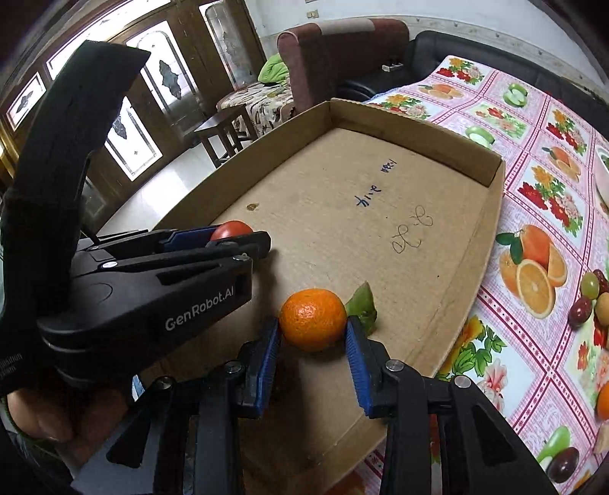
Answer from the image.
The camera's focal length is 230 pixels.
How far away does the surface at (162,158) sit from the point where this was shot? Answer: 228 cm.
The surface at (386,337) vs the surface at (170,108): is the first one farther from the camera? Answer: No.
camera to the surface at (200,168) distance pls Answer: 202 cm.
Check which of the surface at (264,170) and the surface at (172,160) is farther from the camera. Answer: The surface at (172,160).
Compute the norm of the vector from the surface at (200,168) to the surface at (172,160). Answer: 83 cm.
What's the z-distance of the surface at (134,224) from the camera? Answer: 184 cm.
